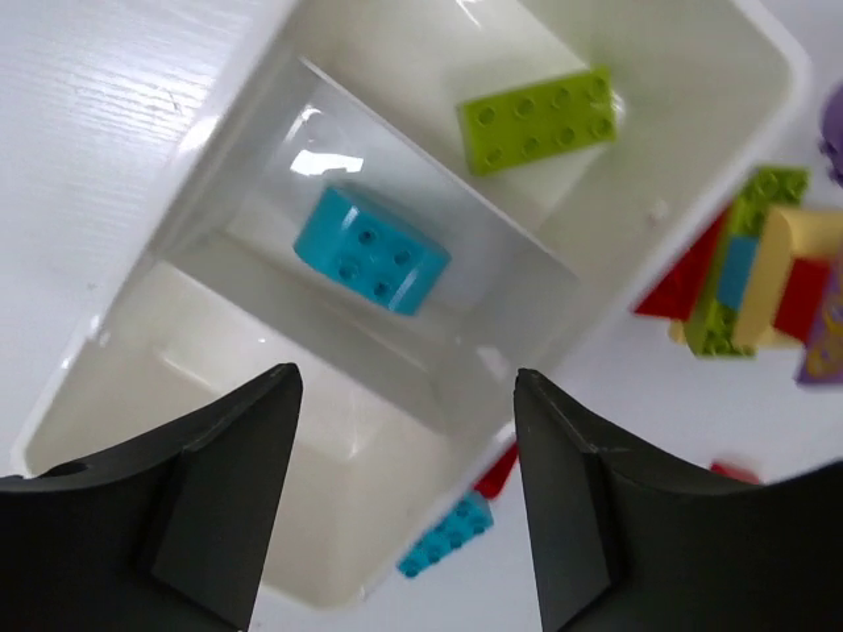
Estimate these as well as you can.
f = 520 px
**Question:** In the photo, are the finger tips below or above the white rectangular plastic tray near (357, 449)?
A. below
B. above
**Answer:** B. above

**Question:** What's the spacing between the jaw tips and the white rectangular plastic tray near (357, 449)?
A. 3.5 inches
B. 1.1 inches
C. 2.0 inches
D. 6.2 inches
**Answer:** D. 6.2 inches

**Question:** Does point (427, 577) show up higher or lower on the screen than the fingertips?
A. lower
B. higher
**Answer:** A. lower

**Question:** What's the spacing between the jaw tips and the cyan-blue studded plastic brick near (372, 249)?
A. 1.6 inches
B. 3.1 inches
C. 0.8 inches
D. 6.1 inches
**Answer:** B. 3.1 inches

